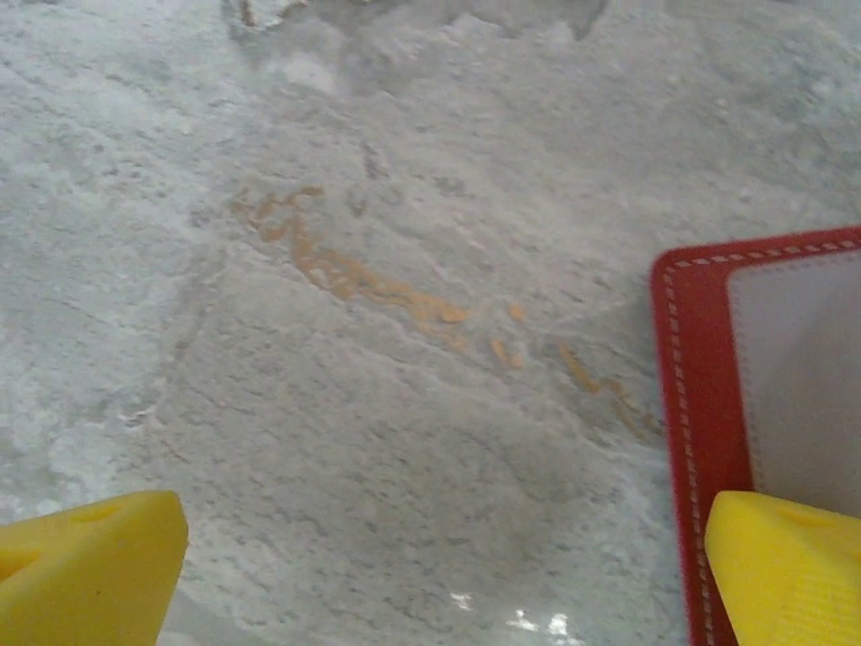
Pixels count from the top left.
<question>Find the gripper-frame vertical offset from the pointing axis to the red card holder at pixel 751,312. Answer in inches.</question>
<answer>1.2 inches up.</answer>
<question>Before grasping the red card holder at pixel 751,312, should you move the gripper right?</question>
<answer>Yes.</answer>
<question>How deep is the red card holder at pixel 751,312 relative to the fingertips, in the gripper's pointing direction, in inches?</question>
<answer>1.0 inches.</answer>
